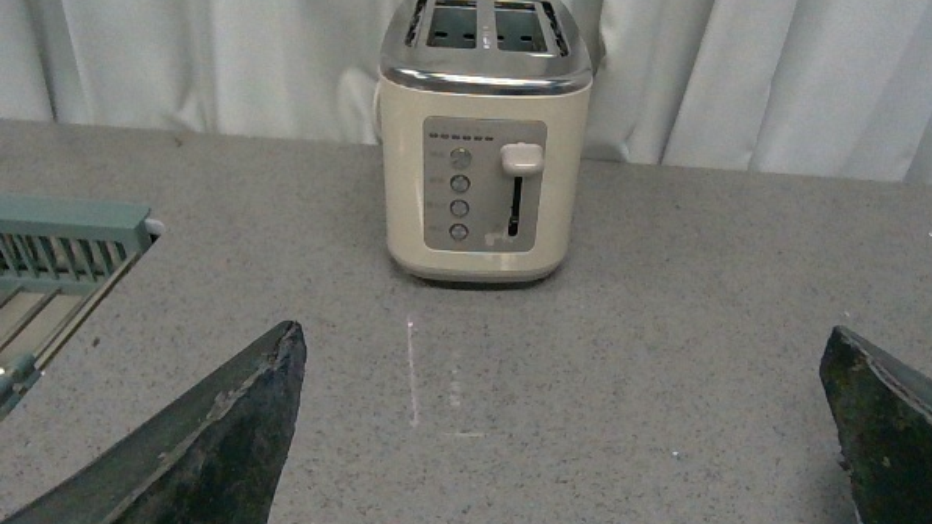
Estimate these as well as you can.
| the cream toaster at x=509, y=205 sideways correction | 3 mm to the left |
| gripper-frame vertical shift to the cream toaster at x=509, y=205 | 146 mm down |
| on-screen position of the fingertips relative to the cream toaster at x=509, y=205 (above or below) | below |
